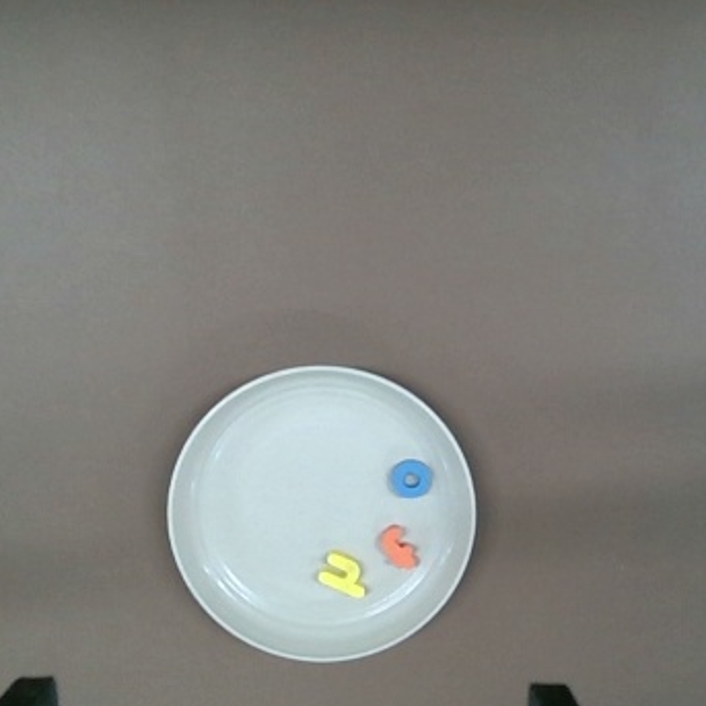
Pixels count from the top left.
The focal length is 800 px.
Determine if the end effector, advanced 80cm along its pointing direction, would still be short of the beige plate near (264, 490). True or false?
false
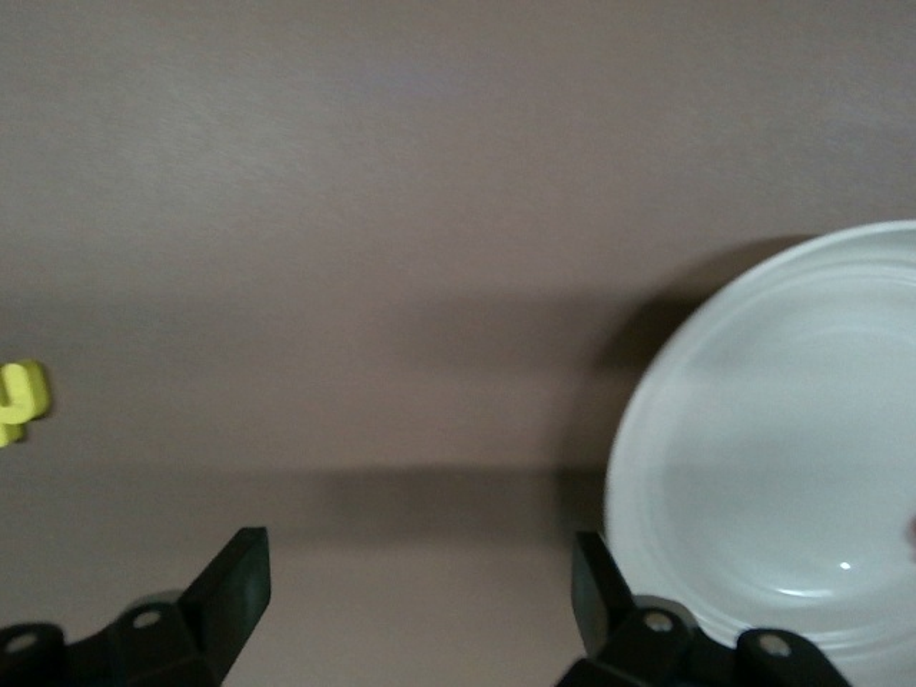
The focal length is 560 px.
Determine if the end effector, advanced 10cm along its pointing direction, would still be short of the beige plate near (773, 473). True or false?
false
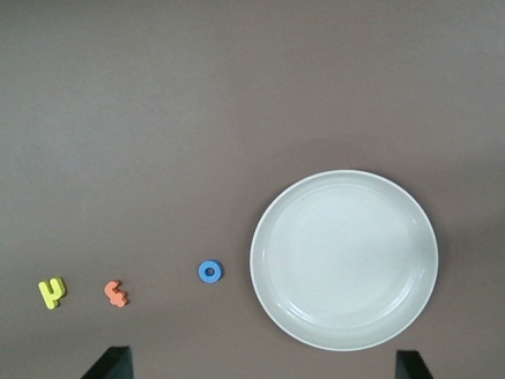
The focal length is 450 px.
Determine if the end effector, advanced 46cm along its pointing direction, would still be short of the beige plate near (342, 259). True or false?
false
